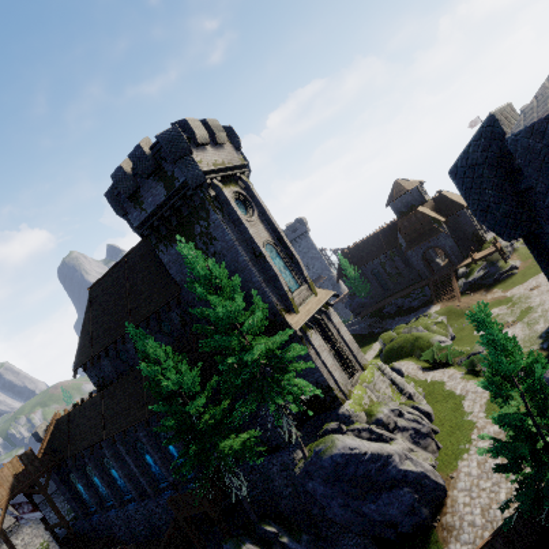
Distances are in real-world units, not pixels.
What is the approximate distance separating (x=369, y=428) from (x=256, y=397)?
772 centimetres

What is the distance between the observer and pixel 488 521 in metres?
20.8

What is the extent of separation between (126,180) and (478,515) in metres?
27.3

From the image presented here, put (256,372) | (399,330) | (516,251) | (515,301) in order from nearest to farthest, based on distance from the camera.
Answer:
(256,372)
(515,301)
(399,330)
(516,251)

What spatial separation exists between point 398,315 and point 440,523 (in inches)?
1527

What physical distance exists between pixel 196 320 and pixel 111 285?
10.5m

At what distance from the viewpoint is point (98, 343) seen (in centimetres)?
3568

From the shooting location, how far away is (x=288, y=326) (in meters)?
26.8

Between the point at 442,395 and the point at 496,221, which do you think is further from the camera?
the point at 442,395

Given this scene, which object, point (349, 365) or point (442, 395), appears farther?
point (442, 395)

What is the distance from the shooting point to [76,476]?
122 feet

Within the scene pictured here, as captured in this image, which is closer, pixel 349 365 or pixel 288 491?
pixel 288 491

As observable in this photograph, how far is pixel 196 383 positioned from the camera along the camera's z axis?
24227mm

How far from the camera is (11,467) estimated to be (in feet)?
121

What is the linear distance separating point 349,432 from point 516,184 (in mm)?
19283

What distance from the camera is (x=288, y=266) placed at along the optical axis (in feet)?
98.8

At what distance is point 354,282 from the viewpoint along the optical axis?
66773 mm

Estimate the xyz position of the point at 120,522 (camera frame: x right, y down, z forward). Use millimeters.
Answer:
(-12911, 20733, 35834)

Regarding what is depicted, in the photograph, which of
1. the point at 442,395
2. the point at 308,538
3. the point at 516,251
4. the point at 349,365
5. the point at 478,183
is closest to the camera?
the point at 478,183

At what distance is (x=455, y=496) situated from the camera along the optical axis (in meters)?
23.0

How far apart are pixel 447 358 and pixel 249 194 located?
2220cm

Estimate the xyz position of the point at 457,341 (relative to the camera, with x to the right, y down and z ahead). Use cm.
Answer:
(1885, 699, 4534)

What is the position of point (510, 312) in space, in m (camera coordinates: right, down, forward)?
(23.97, 3.96, 44.75)
